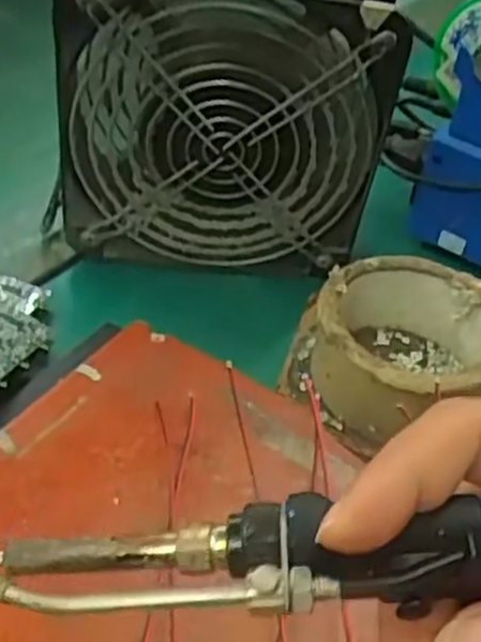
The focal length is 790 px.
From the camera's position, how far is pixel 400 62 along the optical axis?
0.346m

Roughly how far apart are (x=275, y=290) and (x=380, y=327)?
6.7cm

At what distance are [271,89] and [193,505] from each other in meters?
0.184

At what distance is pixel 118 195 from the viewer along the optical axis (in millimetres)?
393

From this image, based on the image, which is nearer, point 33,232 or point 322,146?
point 322,146

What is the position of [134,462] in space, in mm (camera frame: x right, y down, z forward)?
(-38, 51, 286)

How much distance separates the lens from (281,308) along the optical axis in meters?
0.449

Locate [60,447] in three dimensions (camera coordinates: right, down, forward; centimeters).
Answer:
(-6.5, 4.6, 28.8)

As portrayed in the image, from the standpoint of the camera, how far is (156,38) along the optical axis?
33.6cm

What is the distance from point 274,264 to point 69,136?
4.85 inches

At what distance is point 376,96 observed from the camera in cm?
36.1

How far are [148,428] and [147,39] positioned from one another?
0.161 metres

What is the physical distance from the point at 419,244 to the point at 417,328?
0.263 feet

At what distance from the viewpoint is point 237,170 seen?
15.07 inches

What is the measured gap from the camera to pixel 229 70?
0.344 metres

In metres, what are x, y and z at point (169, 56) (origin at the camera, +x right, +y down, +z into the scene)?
(-0.029, -0.110, 0.340)

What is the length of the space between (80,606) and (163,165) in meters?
0.246

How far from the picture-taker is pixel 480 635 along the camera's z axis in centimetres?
16.9

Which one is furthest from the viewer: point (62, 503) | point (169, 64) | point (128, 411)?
point (169, 64)

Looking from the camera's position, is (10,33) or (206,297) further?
(10,33)

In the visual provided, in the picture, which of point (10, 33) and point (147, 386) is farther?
point (10, 33)

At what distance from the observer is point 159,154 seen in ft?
1.236

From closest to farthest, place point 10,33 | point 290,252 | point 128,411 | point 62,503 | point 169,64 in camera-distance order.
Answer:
1. point 62,503
2. point 128,411
3. point 169,64
4. point 290,252
5. point 10,33
